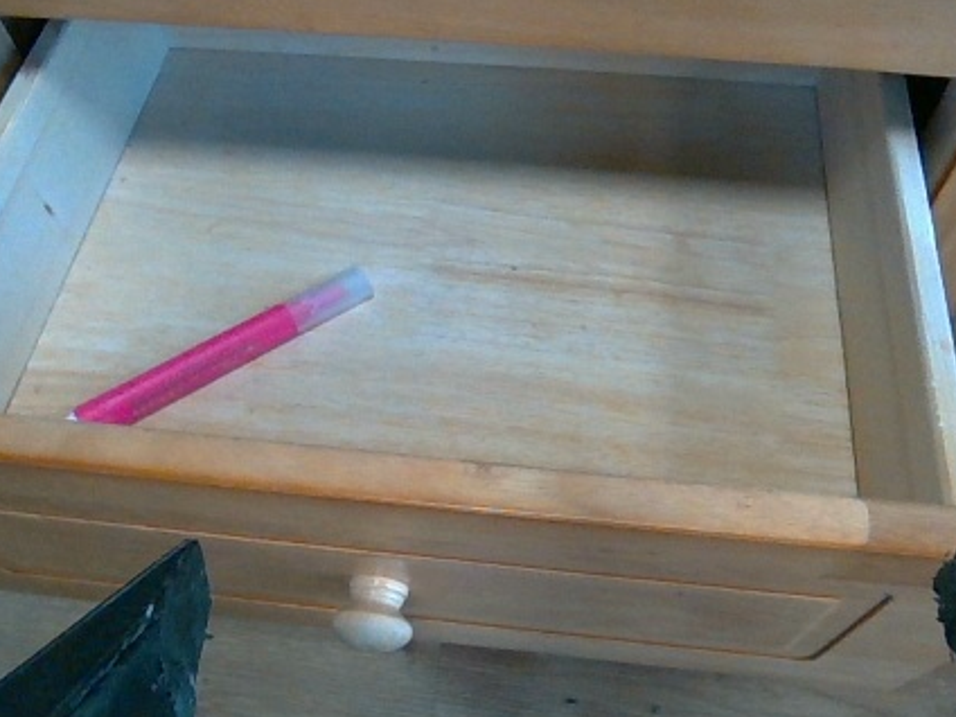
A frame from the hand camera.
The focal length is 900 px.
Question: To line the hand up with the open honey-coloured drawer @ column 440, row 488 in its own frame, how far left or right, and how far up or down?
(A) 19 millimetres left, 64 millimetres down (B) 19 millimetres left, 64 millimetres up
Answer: (A)

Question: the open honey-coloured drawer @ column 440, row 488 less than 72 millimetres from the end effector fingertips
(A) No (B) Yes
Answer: (A)

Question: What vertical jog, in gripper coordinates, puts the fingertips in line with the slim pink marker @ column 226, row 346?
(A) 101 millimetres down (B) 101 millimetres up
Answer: (A)

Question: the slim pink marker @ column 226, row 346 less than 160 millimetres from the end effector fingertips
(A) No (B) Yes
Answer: (A)

